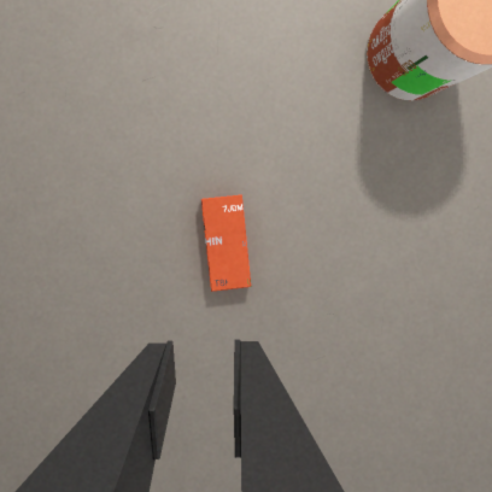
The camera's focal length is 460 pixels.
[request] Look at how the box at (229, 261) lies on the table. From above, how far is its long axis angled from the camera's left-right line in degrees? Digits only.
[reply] 84
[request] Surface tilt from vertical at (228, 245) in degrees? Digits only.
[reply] 90
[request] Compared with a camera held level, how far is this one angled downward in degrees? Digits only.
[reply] 82
